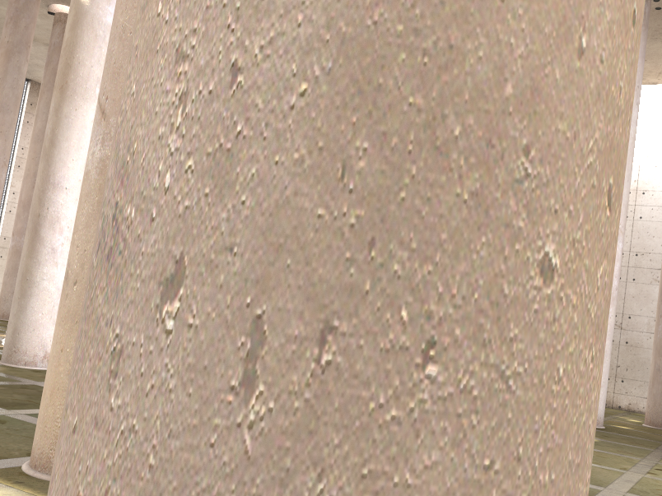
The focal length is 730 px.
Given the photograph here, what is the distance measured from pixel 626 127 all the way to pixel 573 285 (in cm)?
27

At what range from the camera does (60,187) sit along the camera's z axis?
12193 mm

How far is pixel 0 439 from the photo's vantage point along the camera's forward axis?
6468 millimetres

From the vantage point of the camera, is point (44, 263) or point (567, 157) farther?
point (44, 263)

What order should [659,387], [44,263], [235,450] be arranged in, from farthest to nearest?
[659,387]
[44,263]
[235,450]

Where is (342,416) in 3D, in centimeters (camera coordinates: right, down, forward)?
(1, 18, 78)

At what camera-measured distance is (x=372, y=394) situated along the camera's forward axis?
0.78 metres

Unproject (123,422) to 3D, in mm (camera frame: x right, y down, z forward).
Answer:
(-240, 203, 857)

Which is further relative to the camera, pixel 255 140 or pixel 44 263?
pixel 44 263

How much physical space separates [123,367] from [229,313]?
16 cm

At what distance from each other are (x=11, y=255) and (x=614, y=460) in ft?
65.0

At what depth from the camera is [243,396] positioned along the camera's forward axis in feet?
2.59

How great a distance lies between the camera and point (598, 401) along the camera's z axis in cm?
100

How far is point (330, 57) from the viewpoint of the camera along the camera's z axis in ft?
2.70

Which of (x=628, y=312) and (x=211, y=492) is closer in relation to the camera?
(x=211, y=492)

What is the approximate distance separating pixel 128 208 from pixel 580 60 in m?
0.59

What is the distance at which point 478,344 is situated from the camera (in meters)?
0.81

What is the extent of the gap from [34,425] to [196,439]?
7224 millimetres

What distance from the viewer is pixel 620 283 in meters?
24.1

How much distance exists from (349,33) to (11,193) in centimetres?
3640

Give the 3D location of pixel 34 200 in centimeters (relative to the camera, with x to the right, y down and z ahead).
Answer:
(-487, -78, 1226)

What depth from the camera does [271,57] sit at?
0.84m

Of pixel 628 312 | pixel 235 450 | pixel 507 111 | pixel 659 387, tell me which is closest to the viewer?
pixel 235 450
